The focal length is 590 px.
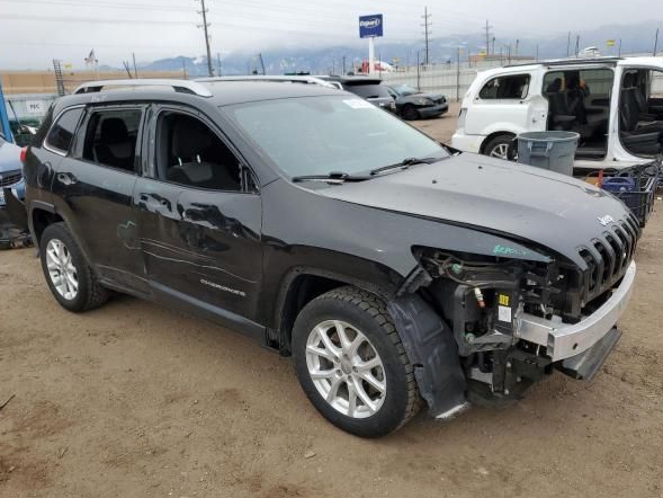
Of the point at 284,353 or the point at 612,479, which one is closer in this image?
the point at 612,479

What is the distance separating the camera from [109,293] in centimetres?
499

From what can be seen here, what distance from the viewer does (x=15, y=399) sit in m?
3.72

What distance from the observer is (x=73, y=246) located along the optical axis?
4.65 meters

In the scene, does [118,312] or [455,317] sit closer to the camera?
[455,317]

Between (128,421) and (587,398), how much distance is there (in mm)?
2685

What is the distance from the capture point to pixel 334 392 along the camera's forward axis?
3.15 m

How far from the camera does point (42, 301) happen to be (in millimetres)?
5381

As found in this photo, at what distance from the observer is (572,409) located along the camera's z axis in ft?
10.9

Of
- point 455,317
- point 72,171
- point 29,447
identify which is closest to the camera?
point 455,317

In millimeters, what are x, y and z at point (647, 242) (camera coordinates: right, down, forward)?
(3363, -65, 6218)

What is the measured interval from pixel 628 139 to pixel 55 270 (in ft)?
24.5

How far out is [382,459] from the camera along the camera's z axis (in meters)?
2.97

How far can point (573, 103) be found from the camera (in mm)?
9180

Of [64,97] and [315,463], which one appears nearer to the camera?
[315,463]

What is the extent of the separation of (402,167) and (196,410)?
195 centimetres

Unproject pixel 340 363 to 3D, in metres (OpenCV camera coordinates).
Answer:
(0.05, 0.60, 3.05)

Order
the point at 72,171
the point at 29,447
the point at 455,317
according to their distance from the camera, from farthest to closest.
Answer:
the point at 72,171 > the point at 29,447 > the point at 455,317

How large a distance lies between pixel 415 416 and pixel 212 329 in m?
1.91

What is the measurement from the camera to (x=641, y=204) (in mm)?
5430

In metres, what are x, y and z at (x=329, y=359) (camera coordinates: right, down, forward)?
(-0.01, 0.59, 3.12)

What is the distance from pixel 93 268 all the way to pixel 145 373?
41.2 inches

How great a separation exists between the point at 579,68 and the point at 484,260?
6952 millimetres
